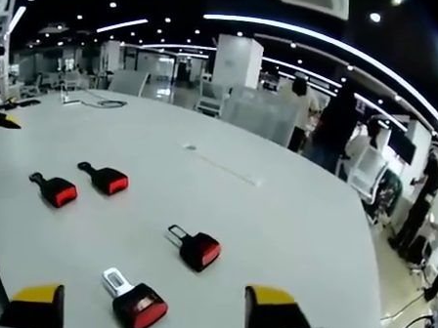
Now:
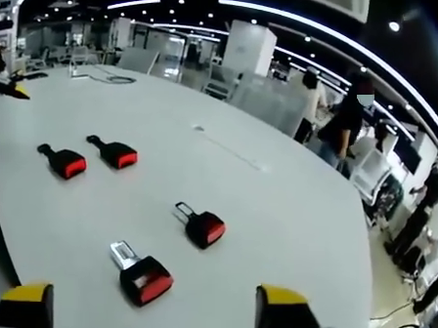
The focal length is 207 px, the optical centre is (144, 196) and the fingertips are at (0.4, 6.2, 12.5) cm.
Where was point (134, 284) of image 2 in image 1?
[128, 312]
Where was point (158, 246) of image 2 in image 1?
[152, 272]
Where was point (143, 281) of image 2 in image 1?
[136, 309]
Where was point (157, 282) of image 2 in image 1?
[151, 309]
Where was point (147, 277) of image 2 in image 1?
[140, 305]
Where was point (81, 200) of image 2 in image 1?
[73, 229]
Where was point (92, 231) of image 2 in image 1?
[84, 260]
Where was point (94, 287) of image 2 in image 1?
[87, 316]
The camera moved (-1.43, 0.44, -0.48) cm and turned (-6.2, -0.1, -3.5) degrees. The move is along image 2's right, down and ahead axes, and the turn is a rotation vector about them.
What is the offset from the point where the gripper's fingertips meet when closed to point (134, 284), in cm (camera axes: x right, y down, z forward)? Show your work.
In image 1: (128, 312)
Lens distortion: too large to triangulate
Estimated depth ≈ 21.0 cm
Right of the camera ≈ -1.1 cm
Down from the camera ≈ 9.6 cm
From the fingertips = (right, down, depth) − fingertips = (-1.1, 9.6, 21.0) − (0.4, 6.2, 12.5) = (-1.5, 3.4, 8.5) cm
Would the fingertips close on that exact spot? no
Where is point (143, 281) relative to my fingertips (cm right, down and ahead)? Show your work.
In image 1: (136, 309)
Lens distortion: too large to triangulate
Estimated depth ≈ 21.2 cm
Right of the camera ≈ -0.2 cm
Down from the camera ≈ 9.3 cm
From the fingertips = (right, down, depth) − fingertips = (-0.2, 9.3, 21.2) − (0.4, 6.2, 12.5) = (-0.6, 3.1, 8.7) cm
Would the fingertips close on that exact spot? no
